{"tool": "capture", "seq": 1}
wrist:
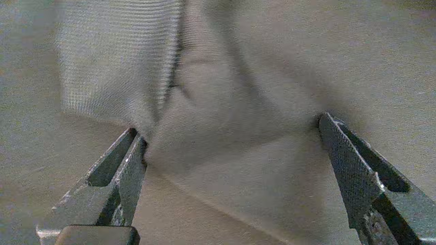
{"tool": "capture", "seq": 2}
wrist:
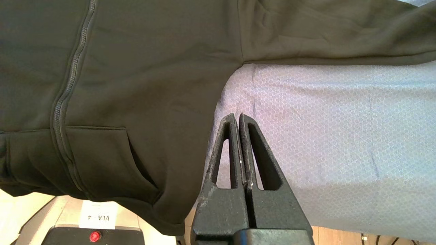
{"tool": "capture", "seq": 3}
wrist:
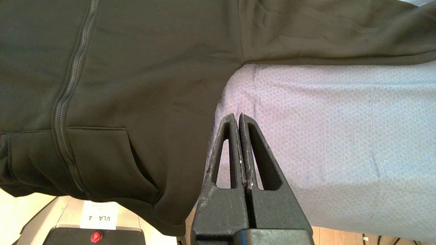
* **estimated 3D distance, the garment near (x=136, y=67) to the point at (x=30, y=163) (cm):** 23.2
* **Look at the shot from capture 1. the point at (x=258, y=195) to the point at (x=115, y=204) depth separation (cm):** 4.8
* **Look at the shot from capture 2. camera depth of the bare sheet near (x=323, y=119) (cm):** 32.7
